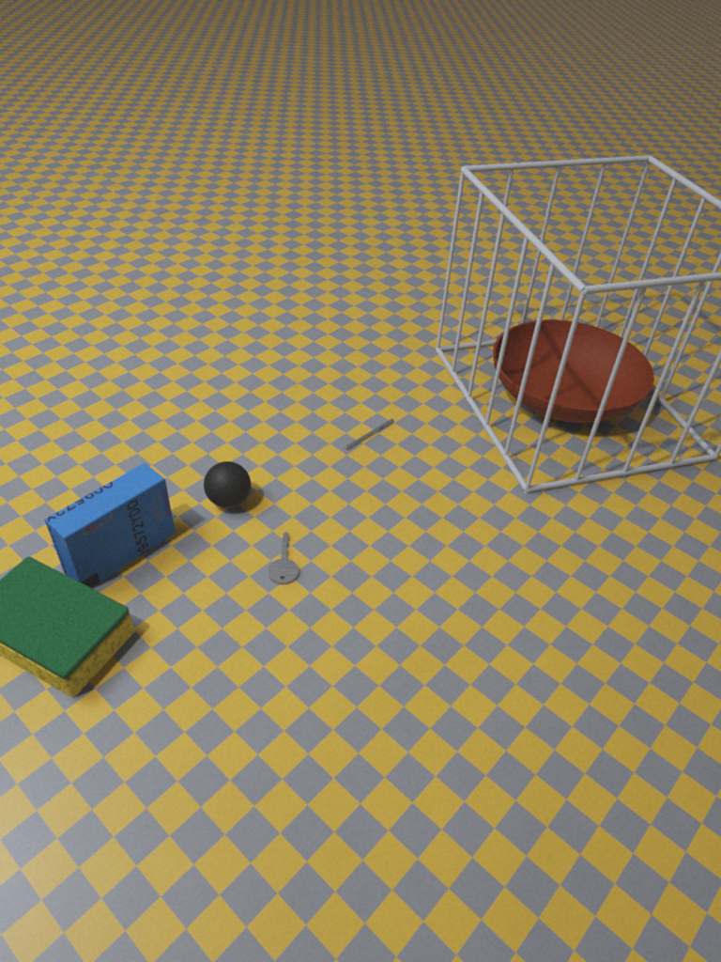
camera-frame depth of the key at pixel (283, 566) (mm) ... 610
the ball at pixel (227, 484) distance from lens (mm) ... 633
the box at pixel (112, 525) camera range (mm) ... 571
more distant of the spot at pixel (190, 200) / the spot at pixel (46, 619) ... spot at pixel (190, 200)
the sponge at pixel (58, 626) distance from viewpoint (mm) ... 525
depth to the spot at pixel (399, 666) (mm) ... 549
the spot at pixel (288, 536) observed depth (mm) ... 636
